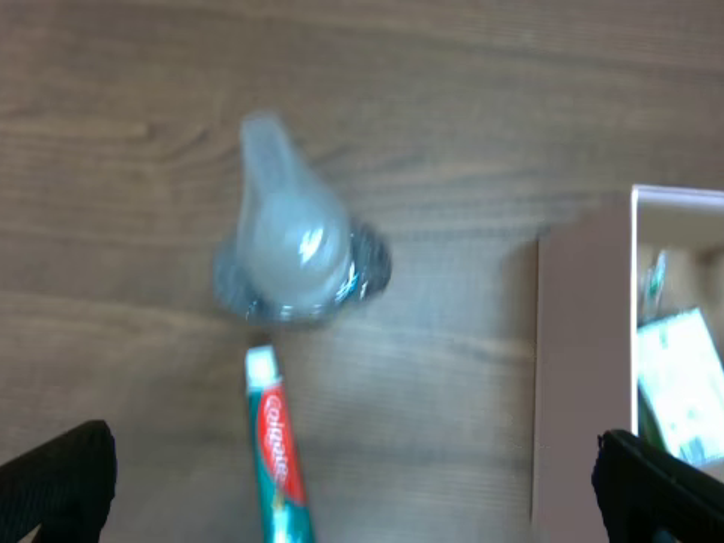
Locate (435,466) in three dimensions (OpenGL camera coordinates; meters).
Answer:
(0.046, -0.123, -0.306)

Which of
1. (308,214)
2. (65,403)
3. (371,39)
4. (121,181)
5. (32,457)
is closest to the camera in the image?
(32,457)

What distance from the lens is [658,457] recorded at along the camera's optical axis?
7.8 centimetres

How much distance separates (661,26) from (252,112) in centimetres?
31.2

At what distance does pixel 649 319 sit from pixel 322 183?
0.24m

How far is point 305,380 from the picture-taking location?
1.013ft

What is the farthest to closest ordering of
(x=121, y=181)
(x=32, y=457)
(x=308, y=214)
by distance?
(x=121, y=181) → (x=308, y=214) → (x=32, y=457)

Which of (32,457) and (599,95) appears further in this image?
(599,95)

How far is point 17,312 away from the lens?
0.30 m

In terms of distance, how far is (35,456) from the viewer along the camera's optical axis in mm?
76

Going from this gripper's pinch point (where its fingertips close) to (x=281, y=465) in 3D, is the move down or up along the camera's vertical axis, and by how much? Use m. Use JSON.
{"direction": "down", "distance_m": 0.079}

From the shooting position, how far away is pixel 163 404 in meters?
0.30

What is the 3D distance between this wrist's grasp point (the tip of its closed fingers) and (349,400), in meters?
0.22

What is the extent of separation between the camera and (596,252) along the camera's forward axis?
26.1 cm

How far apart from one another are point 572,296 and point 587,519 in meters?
0.12

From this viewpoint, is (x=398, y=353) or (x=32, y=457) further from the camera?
(x=398, y=353)

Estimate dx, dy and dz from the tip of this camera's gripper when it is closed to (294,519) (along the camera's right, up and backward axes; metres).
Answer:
(-0.038, -0.110, -0.187)

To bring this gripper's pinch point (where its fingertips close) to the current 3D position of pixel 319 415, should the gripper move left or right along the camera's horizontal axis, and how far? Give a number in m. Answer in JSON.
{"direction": "left", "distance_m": 0.025}

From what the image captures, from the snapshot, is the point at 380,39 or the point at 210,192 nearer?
the point at 210,192

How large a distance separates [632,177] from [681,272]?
0.242 ft

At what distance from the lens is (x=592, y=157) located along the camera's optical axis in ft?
1.14

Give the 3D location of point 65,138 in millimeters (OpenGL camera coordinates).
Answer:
(-196, 88, -321)

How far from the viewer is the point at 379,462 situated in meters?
0.30

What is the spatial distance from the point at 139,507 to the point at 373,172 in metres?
0.26

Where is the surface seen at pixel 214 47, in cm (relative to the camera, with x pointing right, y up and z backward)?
(-10.2, 15.6, -33.9)

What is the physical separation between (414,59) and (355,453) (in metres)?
0.27

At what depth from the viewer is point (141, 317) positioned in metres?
0.31
